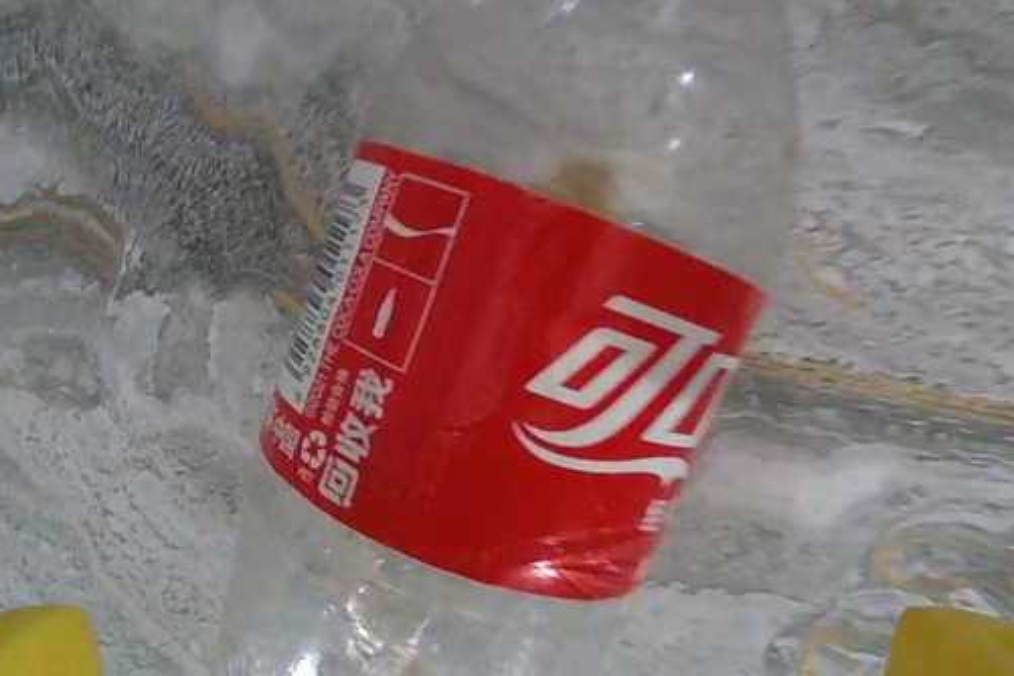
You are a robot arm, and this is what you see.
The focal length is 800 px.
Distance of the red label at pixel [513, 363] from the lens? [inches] 3.6 inches
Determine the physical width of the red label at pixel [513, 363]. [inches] 2.1 inches
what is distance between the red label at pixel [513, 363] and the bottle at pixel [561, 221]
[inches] 0.7 inches
